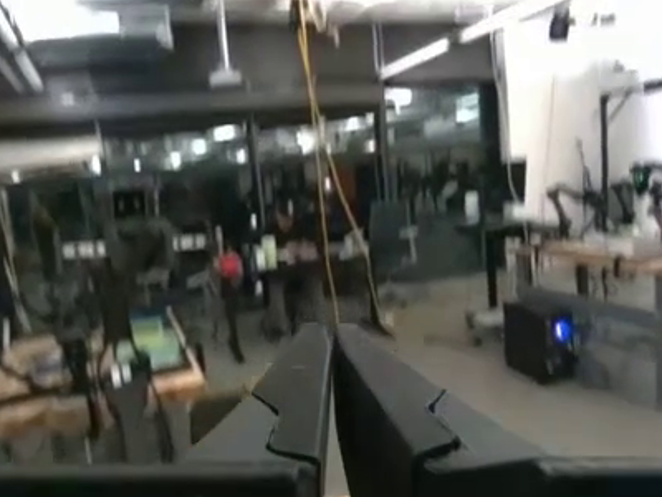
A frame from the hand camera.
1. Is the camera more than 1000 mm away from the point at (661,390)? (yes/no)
yes
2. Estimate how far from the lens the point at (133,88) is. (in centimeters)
459.9
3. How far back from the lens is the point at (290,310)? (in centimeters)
504.7
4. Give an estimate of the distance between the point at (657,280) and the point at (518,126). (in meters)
1.875
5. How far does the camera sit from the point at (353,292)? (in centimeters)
542.3
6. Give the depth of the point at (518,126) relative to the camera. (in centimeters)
458.2
